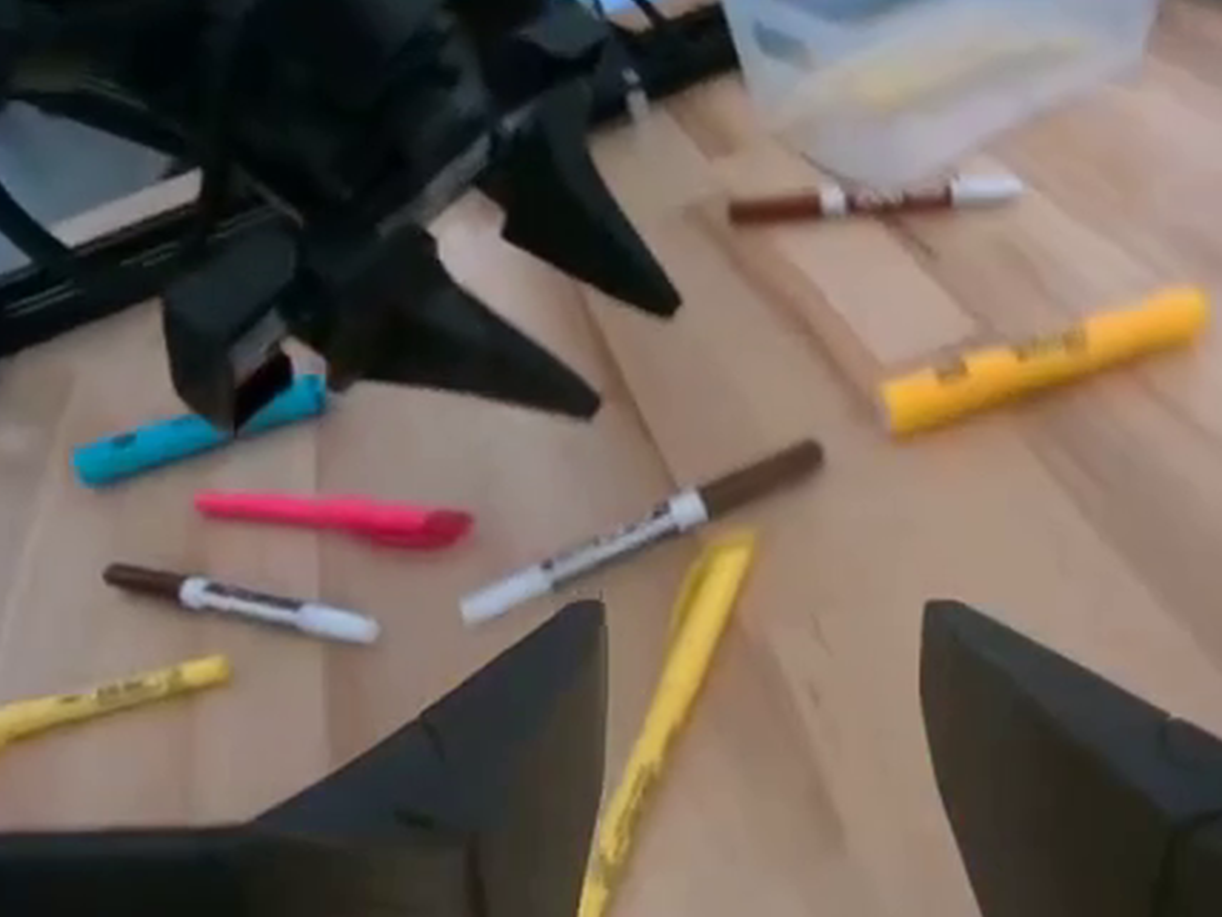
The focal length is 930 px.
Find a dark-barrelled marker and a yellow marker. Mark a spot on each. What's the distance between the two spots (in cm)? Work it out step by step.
Dark-barrelled marker: at (700, 504), depth ≈ 32.0 cm
Yellow marker: at (1006, 372), depth ≈ 32.1 cm
Difference in the image plane ≈ 11.6 cm
Depth difference = 32.1 - 32.0 = 0.1 cm
Distance = sqrt(difference in the image plane^2 + depth difference^2) = sqrt(11.6^2 + 0.1^2) = 11.6 cm
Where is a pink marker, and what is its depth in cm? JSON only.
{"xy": [395, 524], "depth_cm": 34.7}
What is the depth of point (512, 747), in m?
0.069
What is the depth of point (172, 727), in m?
0.317
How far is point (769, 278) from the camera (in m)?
0.416
